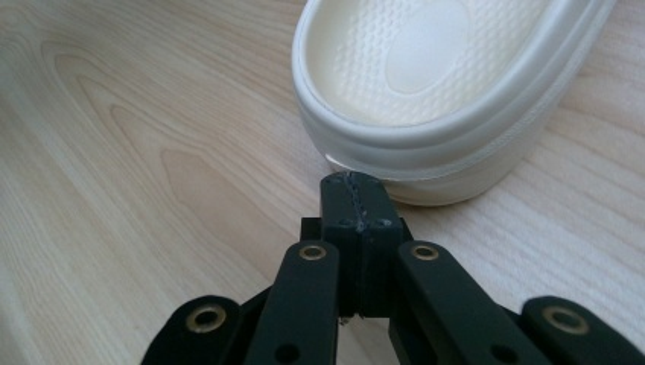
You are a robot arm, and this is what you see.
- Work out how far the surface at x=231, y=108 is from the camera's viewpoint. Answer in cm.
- roughly 17.3 cm
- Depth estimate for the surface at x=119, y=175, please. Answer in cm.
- roughly 17.9 cm
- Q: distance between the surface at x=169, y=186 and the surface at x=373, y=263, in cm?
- roughly 12.7 cm
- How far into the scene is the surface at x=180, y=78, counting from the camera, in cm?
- roughly 19.3 cm
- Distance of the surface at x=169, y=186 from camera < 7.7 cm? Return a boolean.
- false
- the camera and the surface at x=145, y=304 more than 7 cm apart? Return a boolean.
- true
